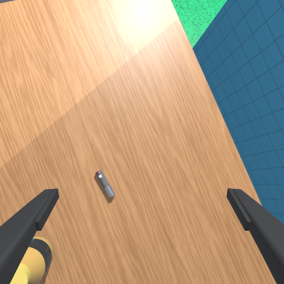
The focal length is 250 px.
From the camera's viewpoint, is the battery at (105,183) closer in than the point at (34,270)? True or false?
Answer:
false
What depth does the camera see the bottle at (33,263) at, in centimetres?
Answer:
about 28 cm
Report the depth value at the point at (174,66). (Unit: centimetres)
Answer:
about 44 cm
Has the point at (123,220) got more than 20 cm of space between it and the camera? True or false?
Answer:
true
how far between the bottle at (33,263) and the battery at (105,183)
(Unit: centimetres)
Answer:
about 14 cm
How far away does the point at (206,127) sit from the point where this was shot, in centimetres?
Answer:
about 44 cm
